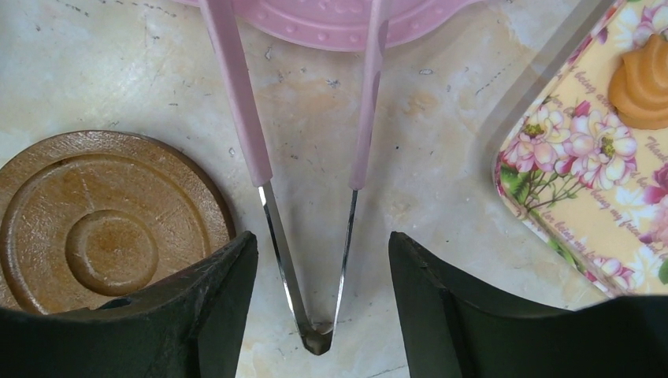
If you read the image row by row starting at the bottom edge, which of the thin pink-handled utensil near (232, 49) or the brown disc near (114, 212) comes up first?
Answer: the brown disc
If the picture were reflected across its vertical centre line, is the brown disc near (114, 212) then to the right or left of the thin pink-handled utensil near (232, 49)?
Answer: right
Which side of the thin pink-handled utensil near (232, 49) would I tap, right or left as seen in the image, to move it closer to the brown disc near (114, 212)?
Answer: right
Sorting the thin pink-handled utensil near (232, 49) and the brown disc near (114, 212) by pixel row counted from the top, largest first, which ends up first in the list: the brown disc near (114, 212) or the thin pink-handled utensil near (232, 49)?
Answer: the brown disc
